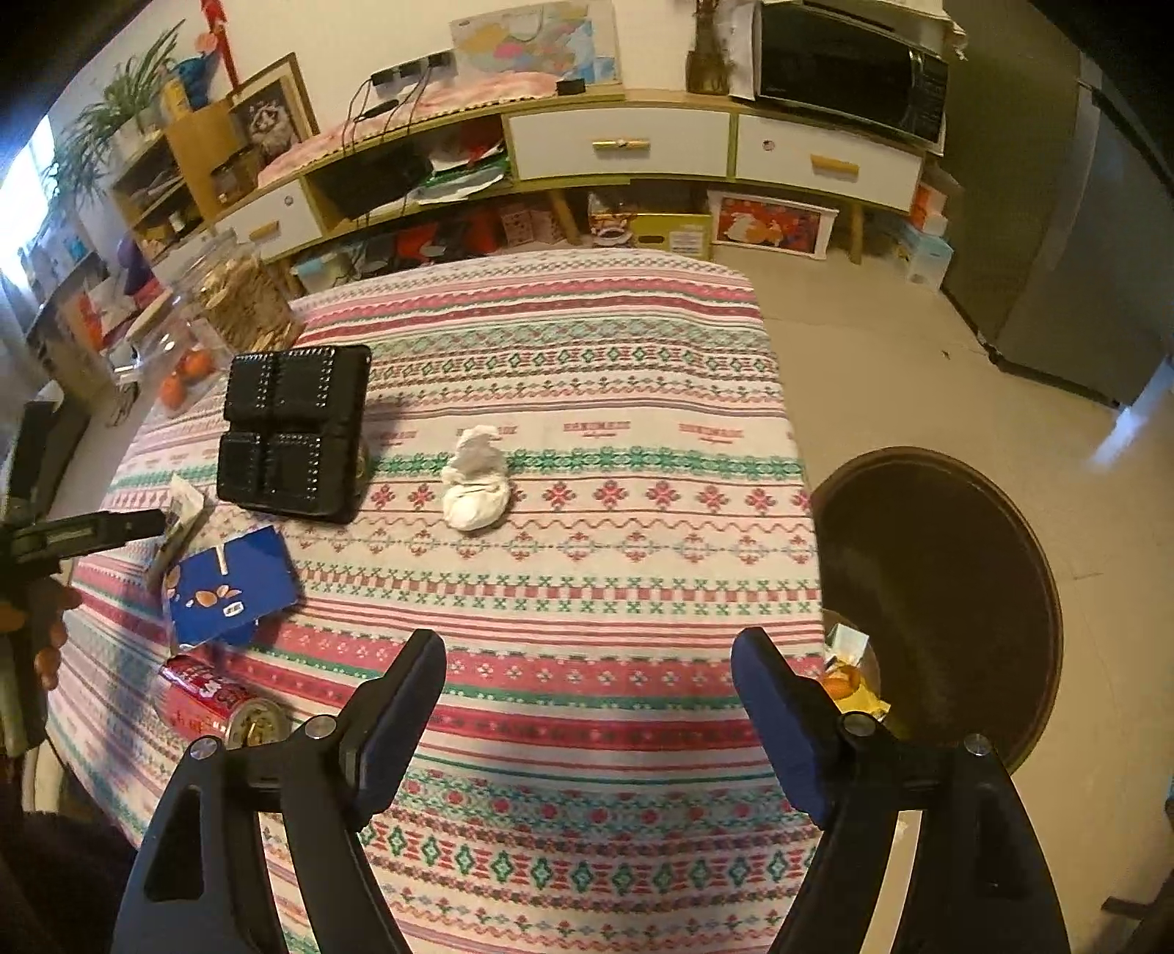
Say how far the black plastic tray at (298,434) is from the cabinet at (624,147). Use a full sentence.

Measured point to point, the black plastic tray and the cabinet are 92.8 cm apart.

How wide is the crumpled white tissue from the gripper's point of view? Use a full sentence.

From the image, the width of the crumpled white tissue is estimated at 3.8 cm.

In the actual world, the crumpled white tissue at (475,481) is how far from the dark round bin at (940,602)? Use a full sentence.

From the crumpled white tissue to the dark round bin it is 43.3 cm.

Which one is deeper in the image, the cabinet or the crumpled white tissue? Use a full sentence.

Measured from the camera, the farther of the crumpled white tissue and the cabinet is the cabinet.

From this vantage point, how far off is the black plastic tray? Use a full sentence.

The distance between the lens and the black plastic tray is 22.2 cm.

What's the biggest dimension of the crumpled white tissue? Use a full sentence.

The actual length of the crumpled white tissue is close to 5.4 cm.

